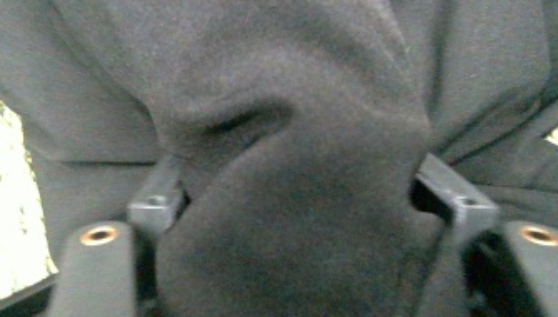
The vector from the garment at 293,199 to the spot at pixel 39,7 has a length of 9.8 cm.
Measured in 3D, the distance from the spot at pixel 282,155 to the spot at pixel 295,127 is 0.6 cm.
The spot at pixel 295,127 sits 6.9 cm from the camera.
